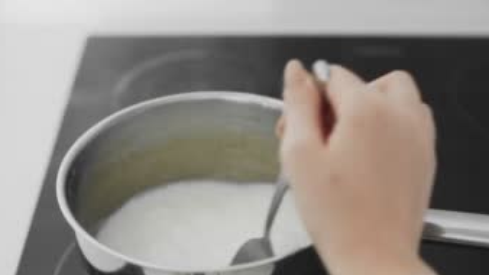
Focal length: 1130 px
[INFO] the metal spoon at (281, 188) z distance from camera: 63.2 cm
